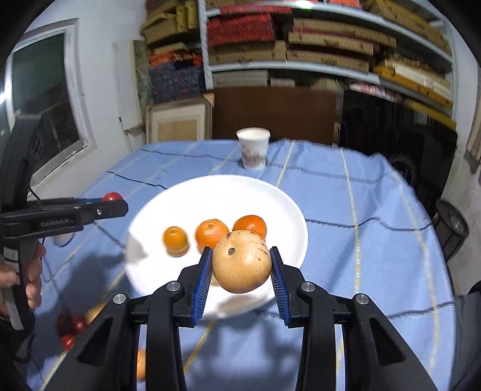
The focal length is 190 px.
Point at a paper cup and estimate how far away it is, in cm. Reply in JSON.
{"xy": [253, 148], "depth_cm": 38.5}
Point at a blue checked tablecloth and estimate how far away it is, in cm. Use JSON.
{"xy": [361, 210], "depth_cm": 29.1}
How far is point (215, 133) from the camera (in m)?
1.27
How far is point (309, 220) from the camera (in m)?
0.29
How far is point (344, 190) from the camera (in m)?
0.35
